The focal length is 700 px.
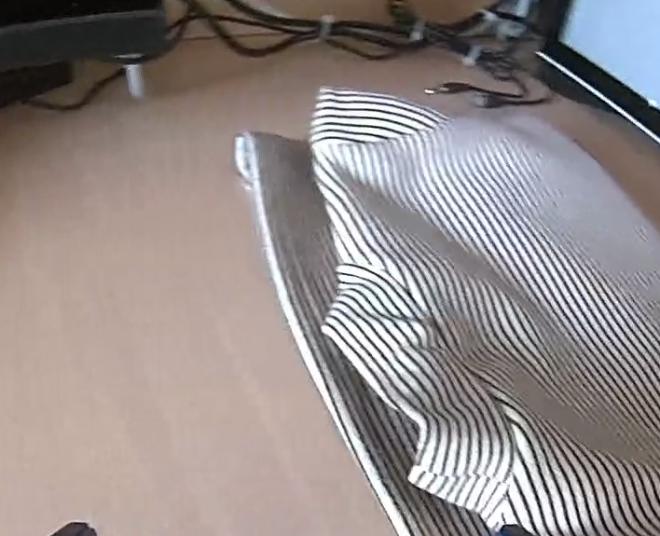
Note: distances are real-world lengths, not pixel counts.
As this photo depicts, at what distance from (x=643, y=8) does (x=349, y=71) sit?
0.234 m

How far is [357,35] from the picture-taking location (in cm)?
52.8

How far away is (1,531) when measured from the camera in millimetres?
195

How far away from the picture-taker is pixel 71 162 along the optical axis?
0.364 meters

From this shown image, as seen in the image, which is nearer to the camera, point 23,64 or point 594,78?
point 23,64

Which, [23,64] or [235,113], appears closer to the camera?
[23,64]

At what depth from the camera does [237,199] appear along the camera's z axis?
358 mm

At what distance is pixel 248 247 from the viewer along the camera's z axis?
328 mm

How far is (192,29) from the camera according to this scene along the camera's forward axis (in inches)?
18.76

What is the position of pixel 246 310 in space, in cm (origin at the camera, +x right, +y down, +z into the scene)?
(-3.5, 1.8, 29.5)

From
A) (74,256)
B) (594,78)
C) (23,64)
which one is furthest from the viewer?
(594,78)

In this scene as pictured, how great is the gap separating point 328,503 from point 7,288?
0.167m

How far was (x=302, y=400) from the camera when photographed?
26.1 cm

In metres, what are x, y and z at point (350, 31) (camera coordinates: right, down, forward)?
(0.017, -0.185, 0.526)

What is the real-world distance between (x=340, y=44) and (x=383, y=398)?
35.2cm

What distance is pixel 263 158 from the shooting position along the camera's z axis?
361mm

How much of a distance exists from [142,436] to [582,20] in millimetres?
479

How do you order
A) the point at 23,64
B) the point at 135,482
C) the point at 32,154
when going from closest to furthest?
1. the point at 135,482
2. the point at 23,64
3. the point at 32,154

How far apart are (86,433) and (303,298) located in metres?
0.108

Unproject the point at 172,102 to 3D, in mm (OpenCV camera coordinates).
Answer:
(-98, -107, 430)

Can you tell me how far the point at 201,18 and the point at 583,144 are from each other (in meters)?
0.286

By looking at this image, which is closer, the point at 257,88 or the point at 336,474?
the point at 336,474

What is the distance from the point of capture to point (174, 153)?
38.3 centimetres
